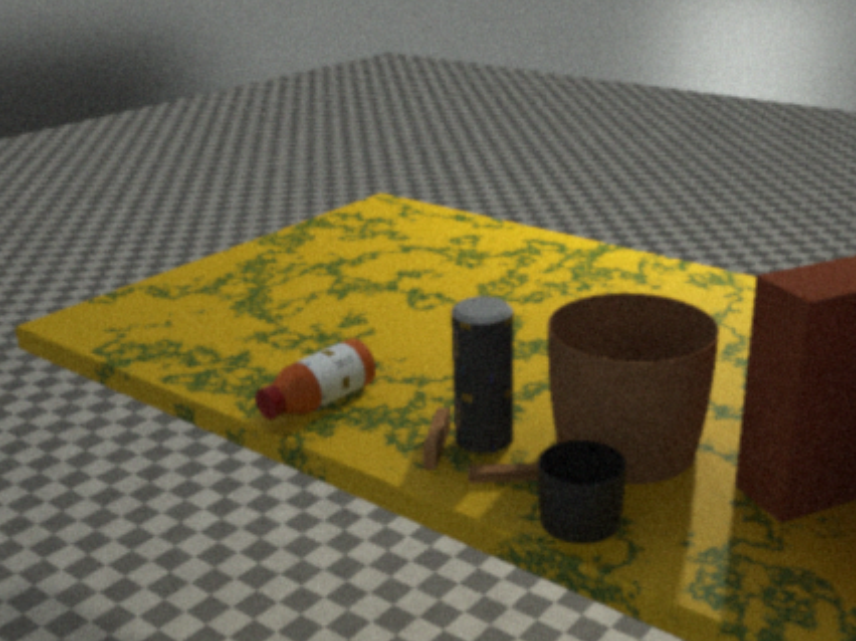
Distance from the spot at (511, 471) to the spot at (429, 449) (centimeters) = 7
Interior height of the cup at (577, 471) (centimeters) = 5
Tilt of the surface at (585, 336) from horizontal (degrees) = 87
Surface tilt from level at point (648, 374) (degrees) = 89
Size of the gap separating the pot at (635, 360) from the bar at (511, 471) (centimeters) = 2
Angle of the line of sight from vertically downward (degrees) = 66
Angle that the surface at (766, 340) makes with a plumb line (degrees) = 0
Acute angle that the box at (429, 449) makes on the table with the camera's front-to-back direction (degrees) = 12
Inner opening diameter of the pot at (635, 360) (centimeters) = 14
